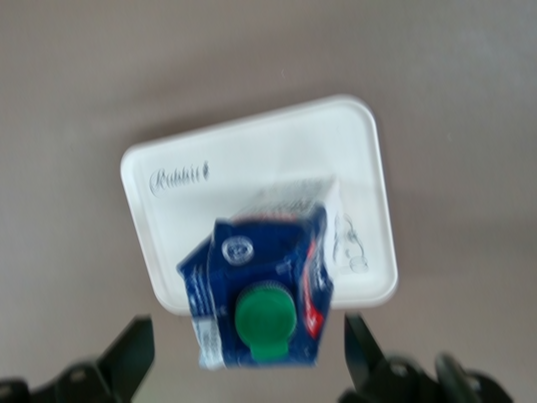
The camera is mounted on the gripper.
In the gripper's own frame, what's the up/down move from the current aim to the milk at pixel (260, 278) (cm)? Up: 2.0 cm
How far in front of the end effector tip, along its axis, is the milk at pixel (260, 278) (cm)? 0.6 cm
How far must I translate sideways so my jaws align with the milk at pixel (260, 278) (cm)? Right: 0.6 cm
